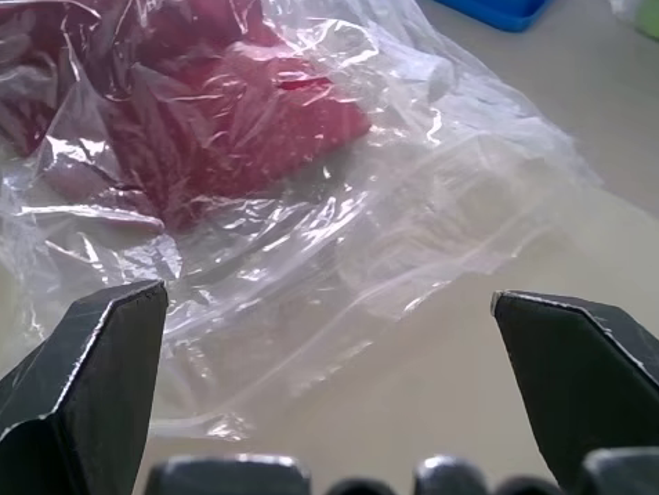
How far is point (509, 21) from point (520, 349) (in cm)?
23.9

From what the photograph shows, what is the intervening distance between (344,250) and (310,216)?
1.6cm

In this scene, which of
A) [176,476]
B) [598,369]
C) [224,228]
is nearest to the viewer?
[176,476]

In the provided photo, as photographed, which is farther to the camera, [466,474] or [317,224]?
[317,224]

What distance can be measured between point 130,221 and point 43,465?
4.46 inches

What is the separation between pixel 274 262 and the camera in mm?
162

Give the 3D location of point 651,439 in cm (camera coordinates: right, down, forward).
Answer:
(3.8, 2.3, 6.5)

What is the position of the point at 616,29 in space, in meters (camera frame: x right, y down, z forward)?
(0.159, -0.120, 0.318)

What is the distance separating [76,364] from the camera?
61 millimetres

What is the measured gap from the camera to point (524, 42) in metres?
0.289

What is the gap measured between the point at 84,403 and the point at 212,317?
0.089 metres

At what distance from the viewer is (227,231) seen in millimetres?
165

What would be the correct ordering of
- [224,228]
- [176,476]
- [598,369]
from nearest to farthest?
[176,476] < [598,369] < [224,228]

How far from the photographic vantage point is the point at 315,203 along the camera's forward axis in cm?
17.7

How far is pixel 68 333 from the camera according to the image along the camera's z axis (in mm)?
67

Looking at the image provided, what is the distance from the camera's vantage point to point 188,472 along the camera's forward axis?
1.94 inches

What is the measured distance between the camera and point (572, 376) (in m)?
0.079

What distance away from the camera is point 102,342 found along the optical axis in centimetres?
6.7

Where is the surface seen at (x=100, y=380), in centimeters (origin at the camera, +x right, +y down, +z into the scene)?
(-2.8, 1.6, 6.5)

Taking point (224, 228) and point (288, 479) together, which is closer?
point (288, 479)

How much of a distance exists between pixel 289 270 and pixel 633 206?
0.144 meters

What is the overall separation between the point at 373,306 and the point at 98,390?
104mm

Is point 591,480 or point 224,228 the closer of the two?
point 591,480
